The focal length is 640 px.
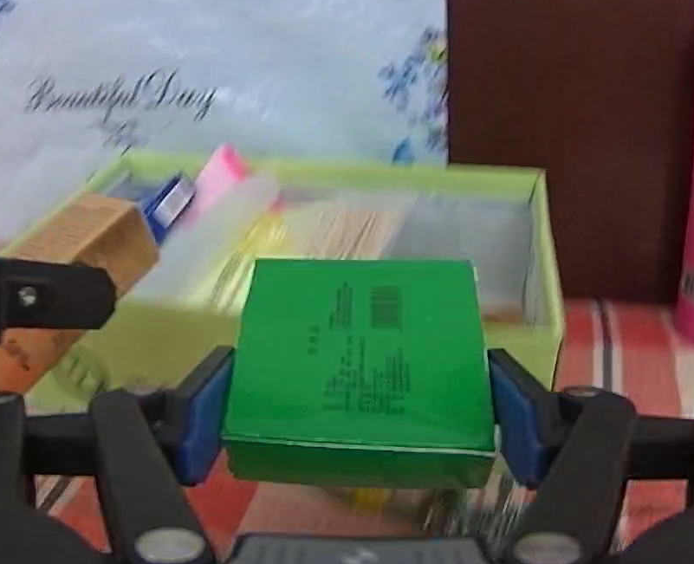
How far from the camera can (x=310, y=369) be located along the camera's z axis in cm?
13.4

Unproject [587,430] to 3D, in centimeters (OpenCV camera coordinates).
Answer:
(3.4, 2.2, 8.6)

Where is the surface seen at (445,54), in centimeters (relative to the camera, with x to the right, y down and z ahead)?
(6.0, -13.6, 36.7)

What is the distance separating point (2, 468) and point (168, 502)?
0.023 m

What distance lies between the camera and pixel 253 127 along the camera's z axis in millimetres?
417

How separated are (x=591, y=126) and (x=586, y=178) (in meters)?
0.034

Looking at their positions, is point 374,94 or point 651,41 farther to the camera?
point 374,94

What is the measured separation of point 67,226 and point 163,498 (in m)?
0.143

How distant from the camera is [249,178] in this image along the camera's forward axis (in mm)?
383

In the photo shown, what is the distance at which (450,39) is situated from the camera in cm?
36.3

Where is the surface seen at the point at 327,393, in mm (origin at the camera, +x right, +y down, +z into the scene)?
(-4, 23, 130)

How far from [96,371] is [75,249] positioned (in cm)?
14.7

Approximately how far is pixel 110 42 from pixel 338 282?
1.154 ft

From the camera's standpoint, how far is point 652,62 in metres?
0.338

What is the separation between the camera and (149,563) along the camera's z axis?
0.058m

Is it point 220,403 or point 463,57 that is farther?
point 463,57

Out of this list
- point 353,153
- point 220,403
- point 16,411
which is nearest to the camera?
point 16,411

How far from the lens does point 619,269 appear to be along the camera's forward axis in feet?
1.326

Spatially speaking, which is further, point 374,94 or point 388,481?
point 374,94

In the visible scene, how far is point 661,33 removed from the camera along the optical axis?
12.94 inches

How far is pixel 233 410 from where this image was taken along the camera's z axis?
0.128 metres

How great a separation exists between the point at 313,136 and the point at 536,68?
0.490ft

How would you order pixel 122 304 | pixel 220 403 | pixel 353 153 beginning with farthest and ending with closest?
1. pixel 353 153
2. pixel 122 304
3. pixel 220 403
